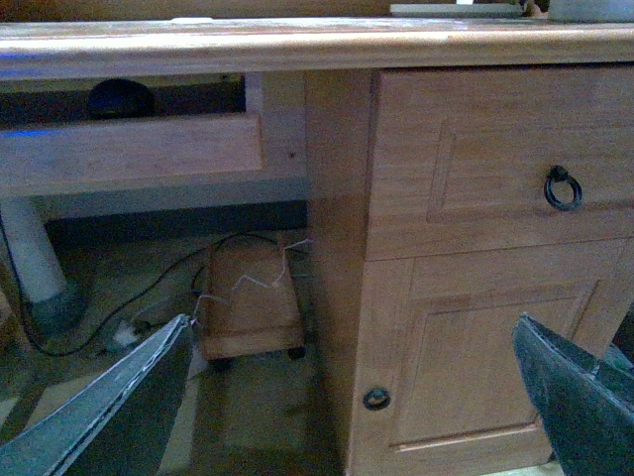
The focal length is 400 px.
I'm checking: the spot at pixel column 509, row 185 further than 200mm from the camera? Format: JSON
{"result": true}
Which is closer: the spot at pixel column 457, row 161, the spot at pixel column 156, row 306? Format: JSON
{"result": "spot at pixel column 457, row 161"}
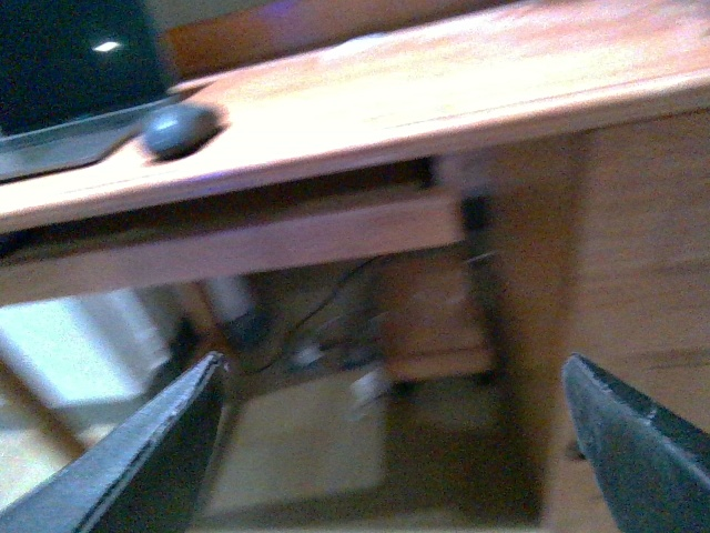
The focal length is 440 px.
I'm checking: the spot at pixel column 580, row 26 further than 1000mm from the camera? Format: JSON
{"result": false}
